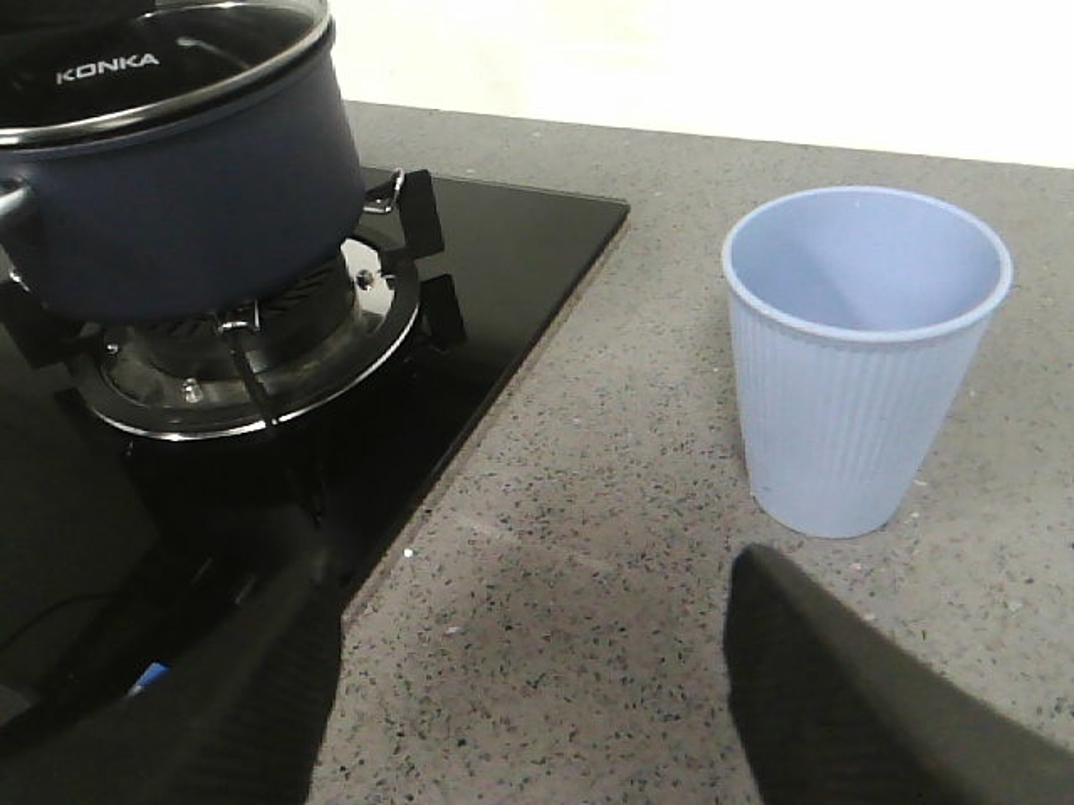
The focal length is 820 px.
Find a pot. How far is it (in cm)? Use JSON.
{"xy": [180, 175], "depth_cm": 30.1}
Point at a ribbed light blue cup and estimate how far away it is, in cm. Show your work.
Position in the image: (866, 289)
Opposite edges: (754, 491), (904, 191)
Size in the image = sqrt((904 - 754)**2 + (491 - 191)**2) = 335 px
True size ~ 11.6 cm
Depth = focal length * true size / size in the image = 820 * 11.6 / 335 = 28.4 cm
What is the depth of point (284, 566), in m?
0.32
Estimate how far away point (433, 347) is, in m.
0.41
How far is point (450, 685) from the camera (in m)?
0.28
